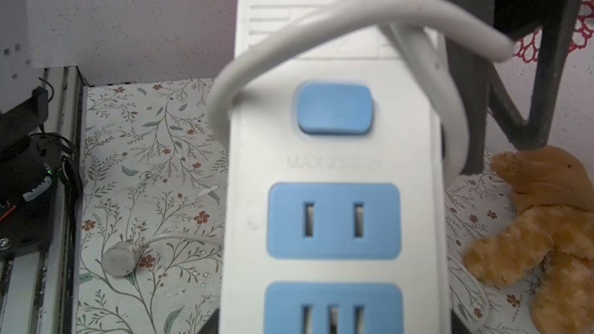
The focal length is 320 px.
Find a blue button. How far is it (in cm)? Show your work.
Location: (333, 106)
Edges: (297, 108), (372, 108)
Apparent span = 372 − 297 = 75 px
Actual span ≈ 1.9 cm
Distance = focal length × actual span ÷ apparent span = 320 × 1.9 ÷ 75 = 8.1 cm
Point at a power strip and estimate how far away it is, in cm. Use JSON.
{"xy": [336, 312], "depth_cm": 7.4}
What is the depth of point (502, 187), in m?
0.597
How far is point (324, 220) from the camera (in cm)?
7.7
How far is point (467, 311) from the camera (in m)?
0.400
